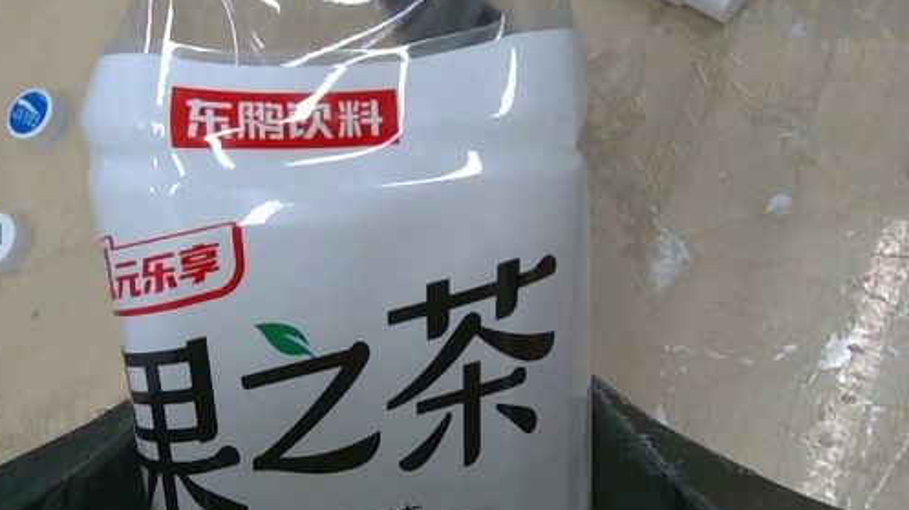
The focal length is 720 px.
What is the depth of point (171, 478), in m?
0.094
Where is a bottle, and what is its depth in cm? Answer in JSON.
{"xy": [331, 116], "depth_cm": 8.4}
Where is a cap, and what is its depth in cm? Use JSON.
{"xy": [2, 238], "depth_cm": 36.0}
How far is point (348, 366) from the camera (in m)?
0.089
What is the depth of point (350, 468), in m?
0.092
